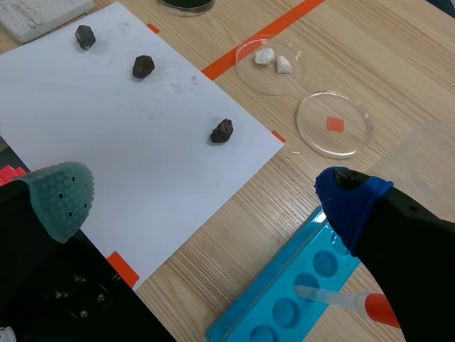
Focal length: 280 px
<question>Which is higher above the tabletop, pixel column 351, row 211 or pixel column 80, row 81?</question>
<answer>pixel column 351, row 211</answer>
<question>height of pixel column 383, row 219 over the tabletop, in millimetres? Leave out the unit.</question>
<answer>197</answer>
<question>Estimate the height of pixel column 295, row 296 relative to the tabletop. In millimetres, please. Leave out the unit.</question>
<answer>17</answer>
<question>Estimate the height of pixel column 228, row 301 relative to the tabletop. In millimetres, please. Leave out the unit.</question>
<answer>0</answer>
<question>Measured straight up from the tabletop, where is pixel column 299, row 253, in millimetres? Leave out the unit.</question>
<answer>16</answer>
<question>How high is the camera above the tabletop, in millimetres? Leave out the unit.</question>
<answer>271</answer>
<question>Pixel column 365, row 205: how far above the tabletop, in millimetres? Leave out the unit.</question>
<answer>192</answer>
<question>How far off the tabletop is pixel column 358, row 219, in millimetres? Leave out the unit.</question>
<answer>187</answer>
